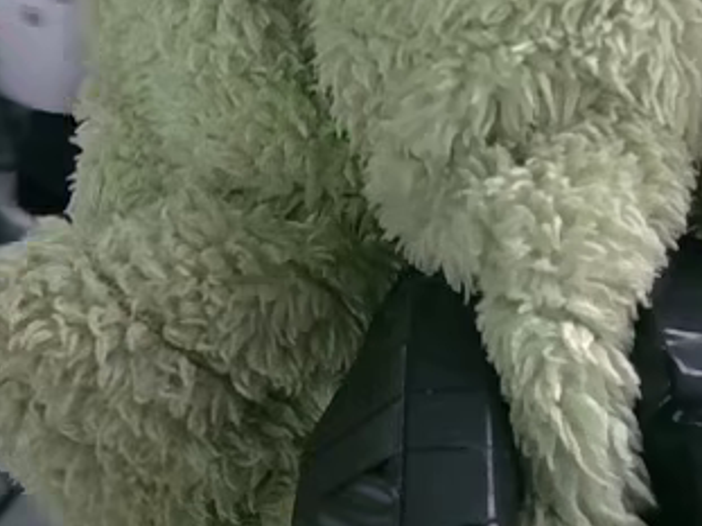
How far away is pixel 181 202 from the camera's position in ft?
0.285

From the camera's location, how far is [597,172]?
2.52 inches

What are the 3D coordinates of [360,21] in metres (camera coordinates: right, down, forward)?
(0.001, -0.020, 0.072)

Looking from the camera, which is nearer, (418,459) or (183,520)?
(418,459)

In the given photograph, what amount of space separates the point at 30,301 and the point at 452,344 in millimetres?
39

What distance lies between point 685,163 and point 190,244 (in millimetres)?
45

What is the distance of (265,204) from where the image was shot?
0.286ft

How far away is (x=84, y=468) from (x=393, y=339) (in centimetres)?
3.3

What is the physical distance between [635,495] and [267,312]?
38 mm

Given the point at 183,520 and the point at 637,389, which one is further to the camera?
the point at 183,520

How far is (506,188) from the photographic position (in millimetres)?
65

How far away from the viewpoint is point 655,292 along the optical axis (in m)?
0.066

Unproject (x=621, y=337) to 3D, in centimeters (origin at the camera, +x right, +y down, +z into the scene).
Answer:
(1.9, 0.5, 6.3)

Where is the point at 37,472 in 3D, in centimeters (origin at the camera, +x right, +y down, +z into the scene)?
(-2.7, 1.8, 8.3)

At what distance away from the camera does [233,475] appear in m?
0.086

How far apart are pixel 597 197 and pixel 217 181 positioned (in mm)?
39

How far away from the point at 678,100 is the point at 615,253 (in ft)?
0.044

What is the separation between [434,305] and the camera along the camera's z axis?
0.070 metres

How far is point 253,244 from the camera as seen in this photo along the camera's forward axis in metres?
0.085

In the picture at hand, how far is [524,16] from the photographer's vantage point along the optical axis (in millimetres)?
63
